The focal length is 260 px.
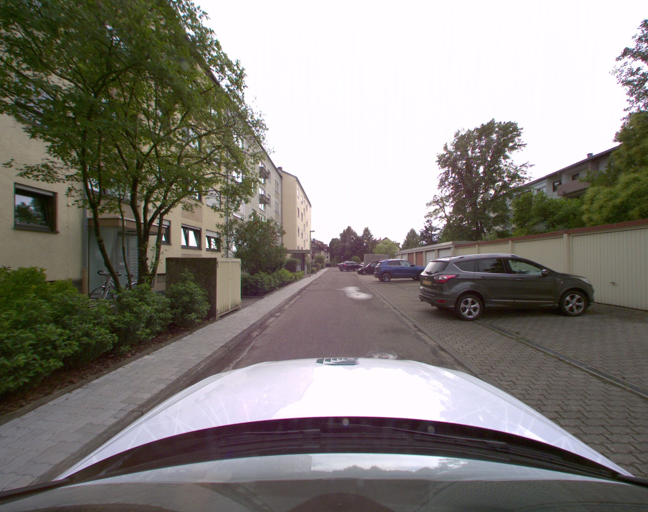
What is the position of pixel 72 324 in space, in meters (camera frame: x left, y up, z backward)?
(3.03, -0.82, -3.23)

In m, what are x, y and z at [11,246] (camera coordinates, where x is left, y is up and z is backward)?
(7.56, 0.22, -6.57)

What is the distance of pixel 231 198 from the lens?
7.25m

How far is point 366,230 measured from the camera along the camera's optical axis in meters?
72.1

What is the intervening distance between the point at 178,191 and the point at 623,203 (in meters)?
13.6

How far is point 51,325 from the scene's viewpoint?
2928 mm

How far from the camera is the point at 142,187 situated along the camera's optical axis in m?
4.67

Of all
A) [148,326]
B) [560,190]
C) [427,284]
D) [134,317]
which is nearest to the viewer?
[134,317]

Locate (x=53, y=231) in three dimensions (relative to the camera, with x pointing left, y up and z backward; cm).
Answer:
(758, 66, -755)

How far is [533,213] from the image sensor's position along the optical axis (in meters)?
16.2

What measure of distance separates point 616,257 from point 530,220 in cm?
1237

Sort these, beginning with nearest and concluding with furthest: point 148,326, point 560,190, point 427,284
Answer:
point 148,326 → point 427,284 → point 560,190

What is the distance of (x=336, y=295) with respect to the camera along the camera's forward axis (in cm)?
1140

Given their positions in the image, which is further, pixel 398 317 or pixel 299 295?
pixel 299 295

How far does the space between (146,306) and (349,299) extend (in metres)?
6.96

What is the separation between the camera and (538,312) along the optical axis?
6.86 metres

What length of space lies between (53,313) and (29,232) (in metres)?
6.17

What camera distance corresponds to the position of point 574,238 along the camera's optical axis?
8.48 metres

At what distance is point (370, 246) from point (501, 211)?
34522 mm

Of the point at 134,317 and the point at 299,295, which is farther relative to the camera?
the point at 299,295

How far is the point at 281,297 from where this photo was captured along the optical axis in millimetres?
10540

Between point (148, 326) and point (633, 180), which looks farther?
point (633, 180)

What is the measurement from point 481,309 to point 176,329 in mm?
7171
